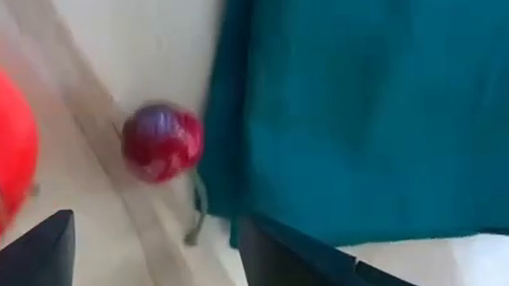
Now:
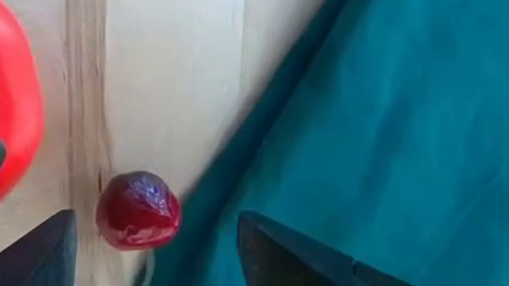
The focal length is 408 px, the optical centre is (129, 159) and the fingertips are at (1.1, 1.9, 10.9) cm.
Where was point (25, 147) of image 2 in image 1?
[26, 136]
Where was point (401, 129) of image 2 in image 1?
out of view
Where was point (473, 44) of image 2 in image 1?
out of view
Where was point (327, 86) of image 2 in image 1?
out of view
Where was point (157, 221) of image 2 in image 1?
[179, 145]
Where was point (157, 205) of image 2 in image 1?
[174, 132]
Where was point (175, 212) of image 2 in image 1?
[193, 130]
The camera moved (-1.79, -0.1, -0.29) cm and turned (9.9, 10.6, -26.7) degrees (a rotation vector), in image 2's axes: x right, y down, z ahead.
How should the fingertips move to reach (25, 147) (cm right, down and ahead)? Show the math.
Same point in image 1: (26, 136)
Lens distortion: small
With the camera's turn undone = (26, 136) rotated by (-9.9, -10.6, 26.7) degrees = (-49, 140)
Shift in x = -49 − 25 = -74 px
Pixels from centre = -49 − 129 = -178 px
Depth = (focal length × move right − pixels from centre × move ahead) / shift = (408 × (-1.79) − (-178) × (-0.29)) / (-74) = (-730.32 − 51.62) / (-74) = -781.94 / (-74) = 10.6 cm
Right of the camera = (x − centre x) × depth / focal length = (25 − 129) × 10.6 / 408 = -2.7 cm
Down from the camera = (y − centre y) × depth / focal length = (147 − 159) × 10.6 / 408 = -0.3 cm
From the fingertips = (right, down, depth) − fingertips = (-2.7, -0.3, 10.6) − (1.1, 1.9, 10.9) = (-3.8, -2.2, -0.3) cm
Between the fingers? no
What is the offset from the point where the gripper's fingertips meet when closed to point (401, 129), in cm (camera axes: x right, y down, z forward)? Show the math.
Same point in image 1: out of view, so can't triangulate
Depth by eye ≈ 13.2 cm
Right of the camera = (x − centre x) × depth / focal length = (401 − 129) × 13.2 / 408 = 8.8 cm
Down from the camera = (y − centre y) × depth / focal length = (129 − 159) × 13.2 / 408 = -1.0 cm
From the fingertips = (right, down, depth) − fingertips = (8.8, -1.0, 13.2) − (1.1, 1.9, 10.9) = (7.7, -2.9, 2.3) cm
Between the fingers? no
